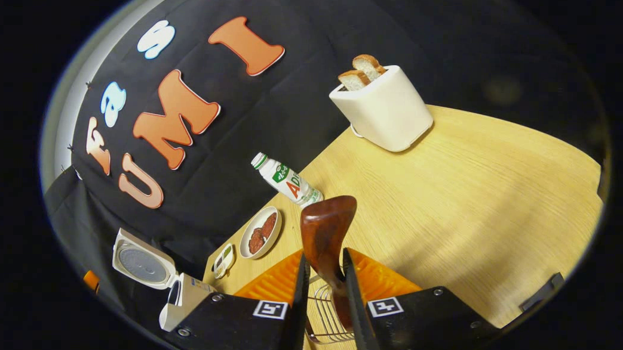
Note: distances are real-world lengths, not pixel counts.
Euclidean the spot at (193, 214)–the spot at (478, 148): 1.040 m
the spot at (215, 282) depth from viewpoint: 0.568 m
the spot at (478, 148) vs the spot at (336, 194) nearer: The spot at (478, 148)
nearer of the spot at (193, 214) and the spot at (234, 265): The spot at (234, 265)
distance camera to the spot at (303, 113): 0.664 m
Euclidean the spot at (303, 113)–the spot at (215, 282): 0.816 m
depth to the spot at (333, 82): 0.623 m
